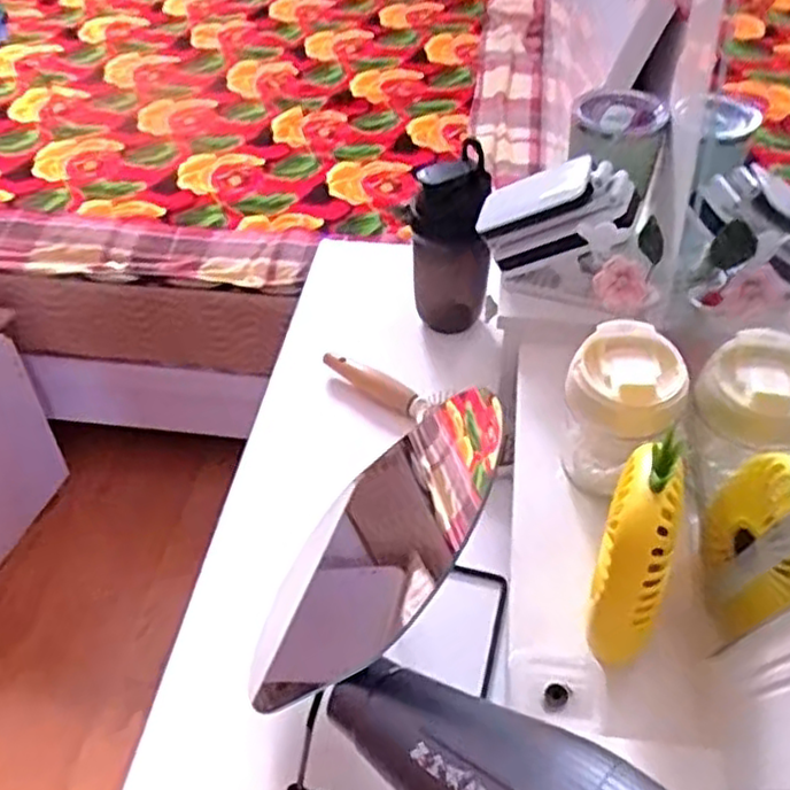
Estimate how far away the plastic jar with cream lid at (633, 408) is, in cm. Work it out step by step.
Edge pixels: (611, 320), (609, 496)
True size ≈ 11.9 cm
Apparent size = √((611 - 609)² + (496 - 320)²) = 176 px
Focal length ≈ 800 px
Distance = focal length · true size / apparent size = 800 · 11.9 / 176 = 54.1 cm
